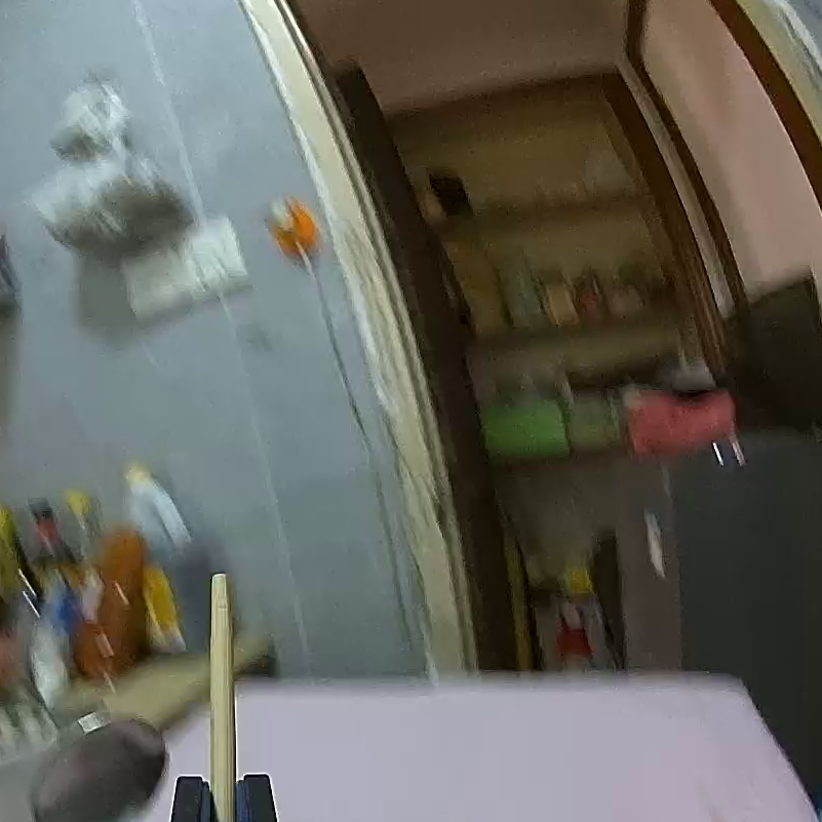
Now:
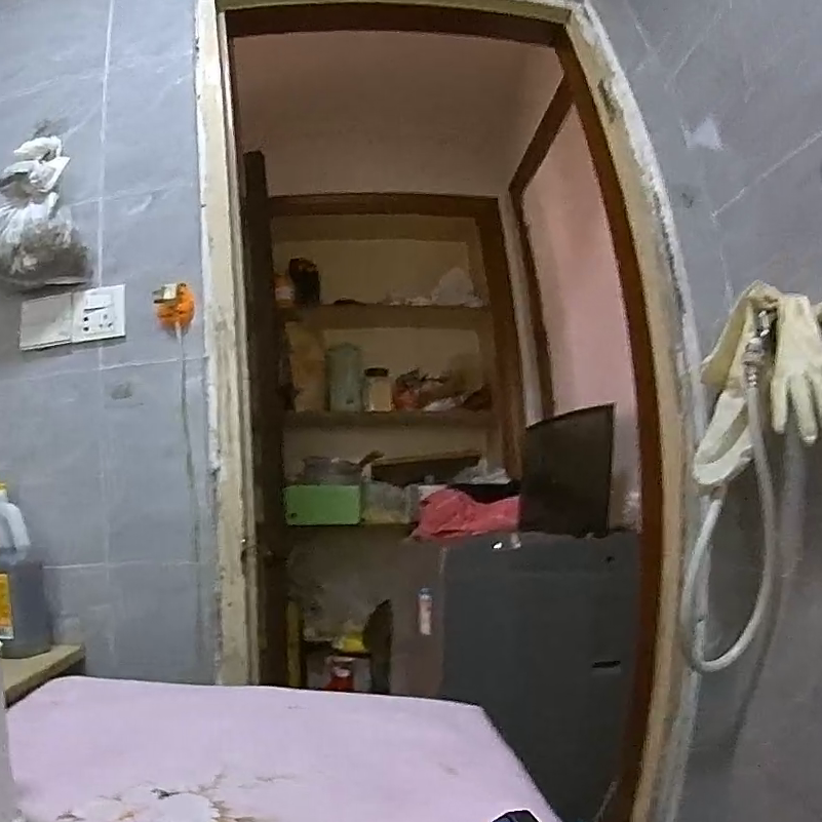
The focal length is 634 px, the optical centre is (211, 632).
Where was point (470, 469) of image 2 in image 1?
[670, 369]
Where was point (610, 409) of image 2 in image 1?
[809, 279]
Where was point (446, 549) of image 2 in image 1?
[666, 465]
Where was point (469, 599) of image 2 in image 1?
[701, 525]
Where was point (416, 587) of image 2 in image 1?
[639, 512]
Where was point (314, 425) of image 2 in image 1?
[496, 346]
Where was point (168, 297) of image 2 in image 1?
[286, 227]
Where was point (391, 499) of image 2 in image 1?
[596, 415]
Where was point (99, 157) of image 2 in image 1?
[162, 97]
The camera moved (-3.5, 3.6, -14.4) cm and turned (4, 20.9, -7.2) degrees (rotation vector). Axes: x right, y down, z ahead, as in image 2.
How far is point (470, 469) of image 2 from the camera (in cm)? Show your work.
Same point in image 1: (670, 369)
Lens distortion: too large to triangulate
Estimated depth ≈ 194.9 cm
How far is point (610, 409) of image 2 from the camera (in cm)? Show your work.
Same point in image 1: (809, 279)
Lens distortion: too large to triangulate
Estimated depth ≈ 108.6 cm
